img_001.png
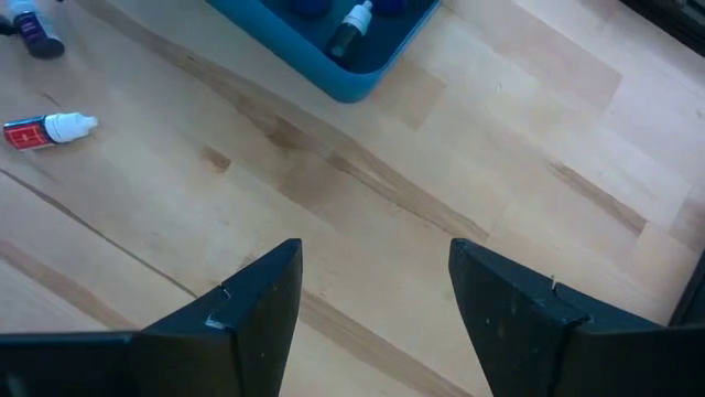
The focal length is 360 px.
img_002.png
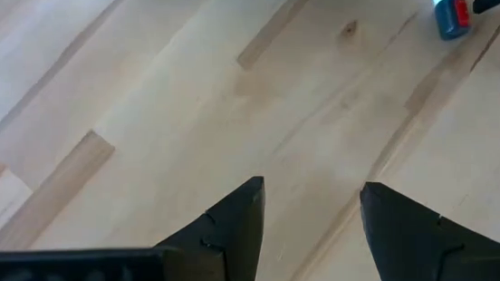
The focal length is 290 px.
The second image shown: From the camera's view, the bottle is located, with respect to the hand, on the right.
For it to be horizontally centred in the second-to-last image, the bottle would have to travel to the right.
